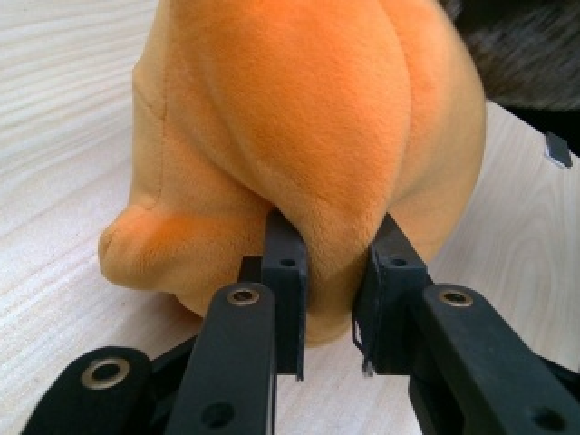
Query: From the camera, how far is the spot at <127, 292>? (in millimetres)
Result: 145 mm
Query: From the camera, how far is the spot at <473, 135>? (in millimetres)
Result: 108 mm
Query: From the camera, how far is the spot at <437, 185>? (in millimetres)
Result: 109 mm
Query: From the camera, how far is the spot at <477, 151>? (in millimetres)
Result: 116 mm
